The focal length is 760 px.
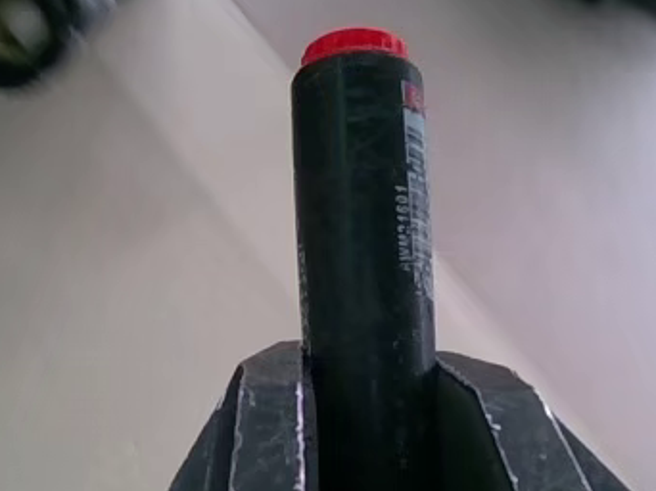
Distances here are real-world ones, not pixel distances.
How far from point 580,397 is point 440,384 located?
8.15 inches

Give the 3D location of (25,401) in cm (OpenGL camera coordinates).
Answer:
(-7.1, -3.7, -17.3)

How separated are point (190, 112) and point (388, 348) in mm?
166

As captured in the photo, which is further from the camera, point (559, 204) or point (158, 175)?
point (559, 204)

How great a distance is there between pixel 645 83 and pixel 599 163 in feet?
0.248

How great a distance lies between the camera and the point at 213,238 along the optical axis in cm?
21.9

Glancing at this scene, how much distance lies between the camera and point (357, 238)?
9.0 centimetres

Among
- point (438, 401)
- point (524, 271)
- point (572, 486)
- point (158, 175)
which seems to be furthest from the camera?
point (524, 271)

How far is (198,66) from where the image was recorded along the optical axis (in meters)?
0.244

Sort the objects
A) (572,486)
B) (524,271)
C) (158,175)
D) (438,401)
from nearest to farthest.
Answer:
1. (572,486)
2. (438,401)
3. (158,175)
4. (524,271)

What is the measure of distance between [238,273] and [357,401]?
0.456 feet

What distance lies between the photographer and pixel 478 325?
0.262 m

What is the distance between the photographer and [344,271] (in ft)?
0.291

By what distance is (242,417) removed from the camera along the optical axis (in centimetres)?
7.3

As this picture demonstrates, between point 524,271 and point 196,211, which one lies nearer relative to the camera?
point 196,211

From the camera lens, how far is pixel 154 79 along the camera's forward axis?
232 mm

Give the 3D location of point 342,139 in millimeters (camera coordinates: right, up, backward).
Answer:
(2, 13, -94)

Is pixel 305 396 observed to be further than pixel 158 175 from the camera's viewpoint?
No

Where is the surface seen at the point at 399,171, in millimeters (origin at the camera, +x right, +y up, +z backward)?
(9, 9, -93)

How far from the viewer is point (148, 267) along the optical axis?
0.204m

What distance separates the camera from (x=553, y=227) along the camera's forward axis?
0.304 meters

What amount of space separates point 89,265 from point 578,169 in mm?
218

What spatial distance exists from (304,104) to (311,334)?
3.0 centimetres
